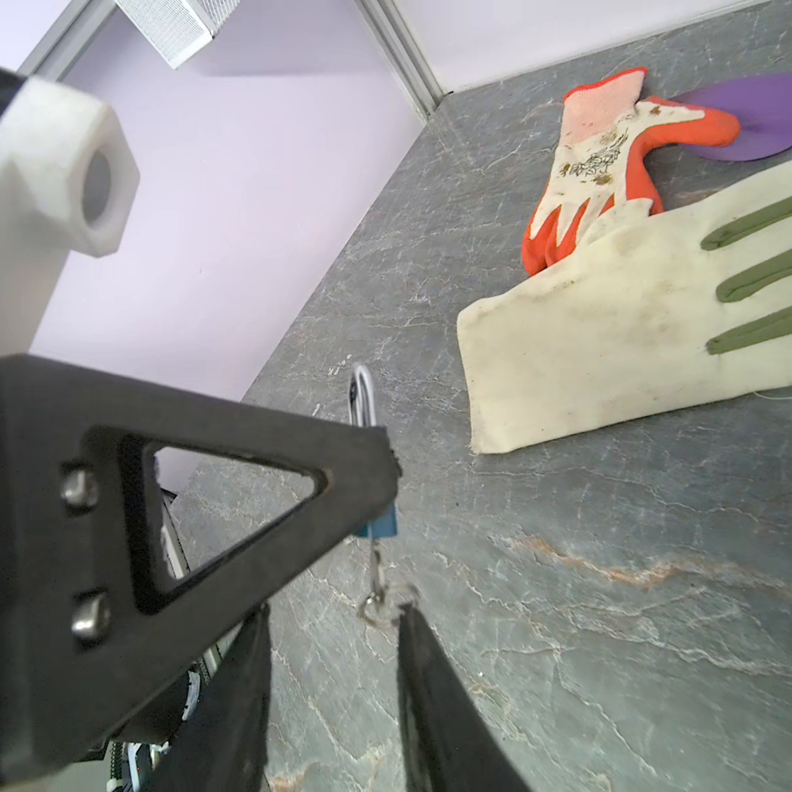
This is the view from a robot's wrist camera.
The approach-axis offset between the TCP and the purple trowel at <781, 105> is 29 cm.
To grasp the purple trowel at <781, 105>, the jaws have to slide right.
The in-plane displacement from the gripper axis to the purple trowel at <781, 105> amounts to 32 cm right and 11 cm up.
